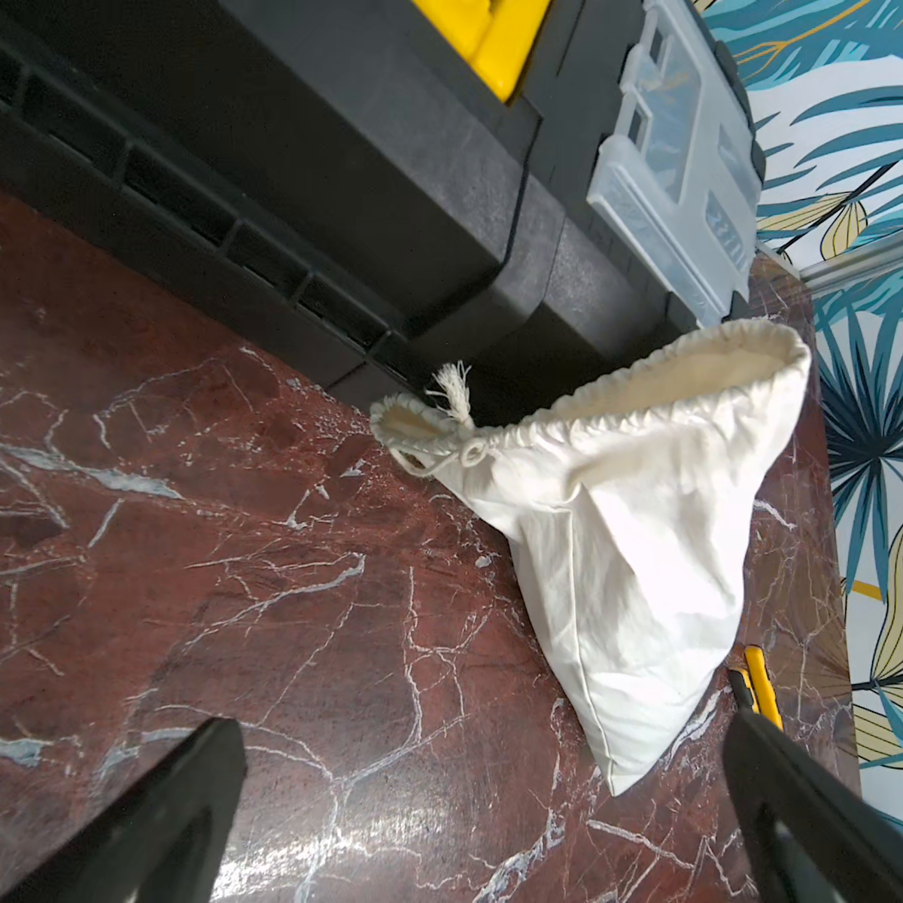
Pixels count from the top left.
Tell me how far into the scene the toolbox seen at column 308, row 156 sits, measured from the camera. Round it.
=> 0.14 m
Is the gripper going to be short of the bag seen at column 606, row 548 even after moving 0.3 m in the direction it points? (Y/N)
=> N
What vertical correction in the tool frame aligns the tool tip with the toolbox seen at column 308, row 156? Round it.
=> Up 0.09 m
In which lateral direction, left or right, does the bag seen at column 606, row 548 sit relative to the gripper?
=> Right
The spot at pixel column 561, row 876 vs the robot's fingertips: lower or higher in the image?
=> Lower
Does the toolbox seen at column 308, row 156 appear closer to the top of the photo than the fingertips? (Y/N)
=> Y
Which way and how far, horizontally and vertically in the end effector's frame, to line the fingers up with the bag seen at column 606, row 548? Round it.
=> Right 0.06 m, then down 0.05 m
